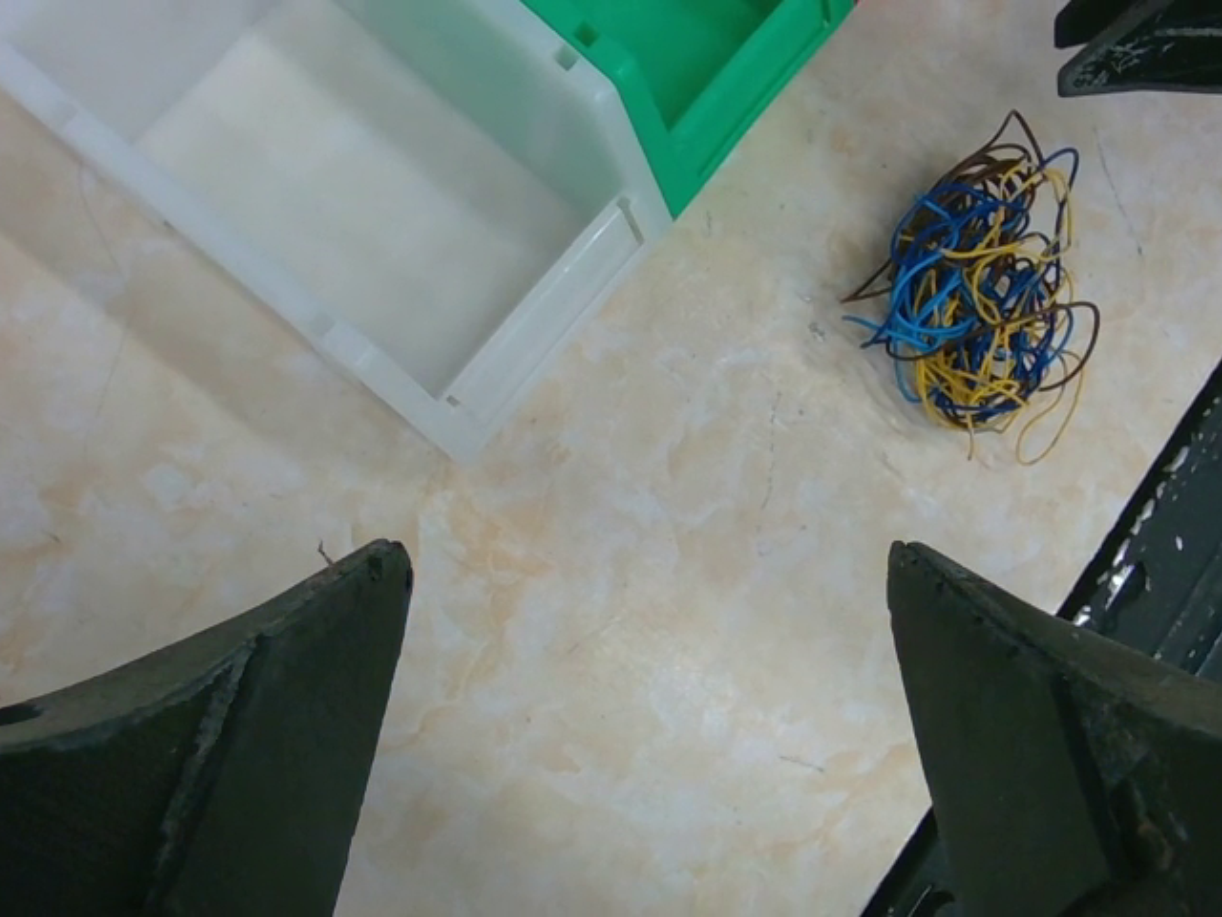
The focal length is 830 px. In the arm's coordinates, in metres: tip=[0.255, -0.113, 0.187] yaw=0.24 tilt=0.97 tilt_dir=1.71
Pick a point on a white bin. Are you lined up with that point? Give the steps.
White bin: at (380, 144)
Spot straight below the gripper: (583, 550)
Offset right in the image: about -0.080 m
Offset up in the image: about 0.154 m
Image right, in the arm's axes = (cos(yaw), sin(yaw)) = (cos(0.24), sin(0.24)) = (0.971, 0.238)
Image up, in the arm's axes = (-sin(yaw), cos(yaw)) = (-0.238, 0.971)
Move = offset right * image right + offset up * image up = -0.080 * (0.971, 0.238) + 0.154 * (-0.238, 0.971) = (-0.114, 0.130) m
New position = tip + move = (0.255, -0.113) + (-0.114, 0.130) = (0.141, 0.017) m
Distance to move = sqrt((-0.114)^2 + 0.130^2) = 0.173 m
Lined up (within 0.02 m)? 0.173 >= 0.02, so no
